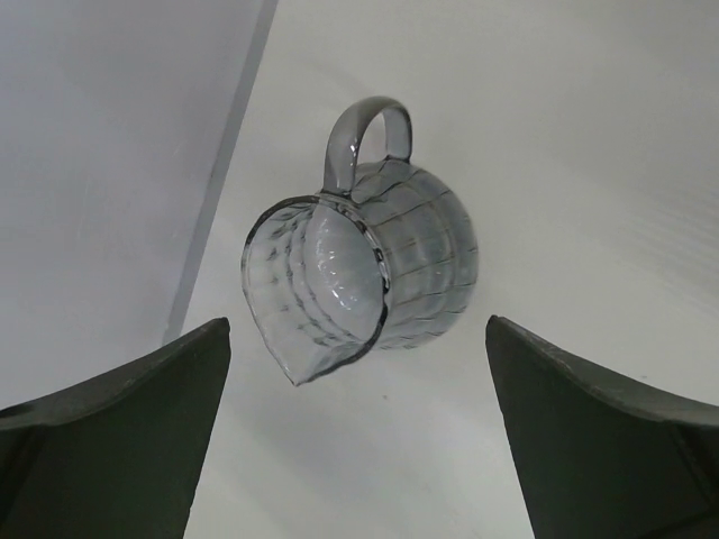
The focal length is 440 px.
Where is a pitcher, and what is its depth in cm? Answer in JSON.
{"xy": [357, 266], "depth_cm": 27.3}
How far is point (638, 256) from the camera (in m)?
0.21
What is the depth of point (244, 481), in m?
0.38
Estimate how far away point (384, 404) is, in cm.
29.2
